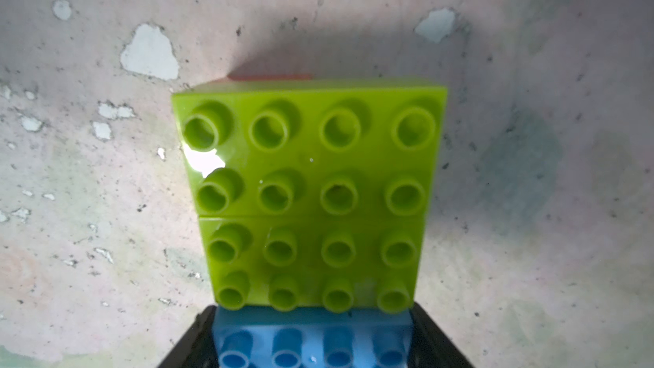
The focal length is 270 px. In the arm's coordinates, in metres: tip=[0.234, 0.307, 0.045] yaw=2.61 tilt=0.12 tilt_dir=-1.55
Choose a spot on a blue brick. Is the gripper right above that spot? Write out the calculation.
Blue brick: pixel (308, 347)
Going straight down, the gripper lands at: (306, 313)
Error right in the image ≈ 0.001 m
Error up in the image ≈ 0.002 m
Image right, in the arm's axes = (cos(yaw), sin(yaw)) = (cos(2.61), sin(2.61)) = (-0.862, 0.507)
Image up, in the arm's axes = (-sin(yaw), cos(yaw)) = (-0.507, -0.862)
Move = error right · image right + error up · image up = 0.001 · (-0.862, 0.507) + 0.002 · (-0.507, -0.862) = (-0.002, -0.001) m
New position = tip + move = (0.234, 0.307) + (-0.002, -0.001) = (0.232, 0.306) m
Length of the move = √((-0.002)² + (-0.001)²) = 0.002 m
Lined up (within 0.02 m)? 0.002 < 0.02, so yes
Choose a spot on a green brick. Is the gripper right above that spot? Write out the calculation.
Green brick: pixel (337, 263)
Going straight down, the gripper lands at: (306, 313)
Error right in the image ≈ 0.009 m
Error up in the image ≈ 0.031 m
Image right, in the arm's axes = (cos(yaw), sin(yaw)) = (cos(2.61), sin(2.61)) = (-0.862, 0.507)
Image up, in the arm's axes = (-sin(yaw), cos(yaw)) = (-0.507, -0.862)
Move = error right · image right + error up · image up = 0.009 · (-0.862, 0.507) + 0.031 · (-0.507, -0.862) = (-0.023, -0.022) m
New position = tip + move = (0.234, 0.307) + (-0.023, -0.022) = (0.211, 0.285) m
Length of the move = √((-0.023)² + (-0.022)²) = 0.032 m
Lined up (within 0.02 m)? 0.032 ≥ 0.02, so no
